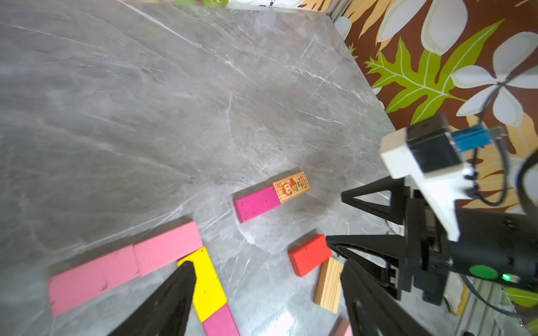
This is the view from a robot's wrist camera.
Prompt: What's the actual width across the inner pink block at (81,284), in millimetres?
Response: 29 millimetres.

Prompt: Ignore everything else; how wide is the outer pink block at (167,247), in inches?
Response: 1.1 inches.

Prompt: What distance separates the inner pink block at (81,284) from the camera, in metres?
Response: 0.162 metres.

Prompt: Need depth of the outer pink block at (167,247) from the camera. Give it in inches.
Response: 7.7 inches.

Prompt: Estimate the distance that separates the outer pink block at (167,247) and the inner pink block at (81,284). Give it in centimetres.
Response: 6.7 centimetres.

